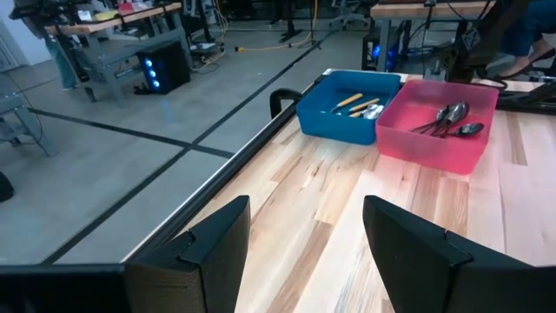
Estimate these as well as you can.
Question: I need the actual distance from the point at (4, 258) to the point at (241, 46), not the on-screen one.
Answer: 150.1 in

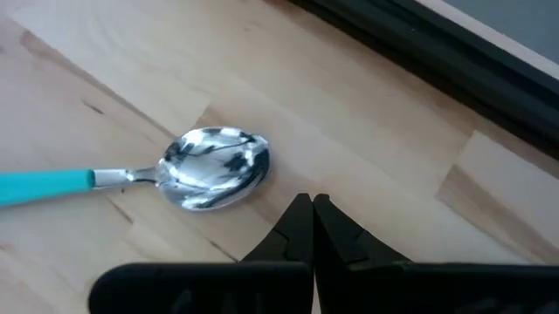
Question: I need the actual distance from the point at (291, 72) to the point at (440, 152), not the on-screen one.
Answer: 3.5 in

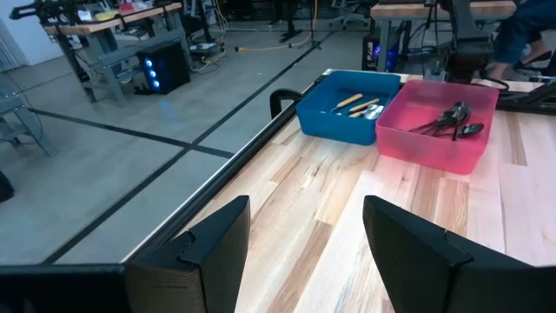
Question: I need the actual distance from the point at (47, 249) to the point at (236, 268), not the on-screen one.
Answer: 80.1 in

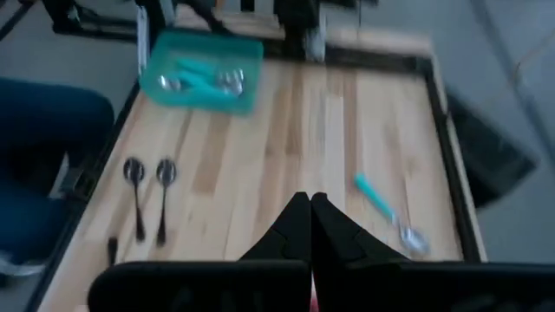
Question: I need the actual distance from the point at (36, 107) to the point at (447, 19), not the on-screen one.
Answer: 121.6 in

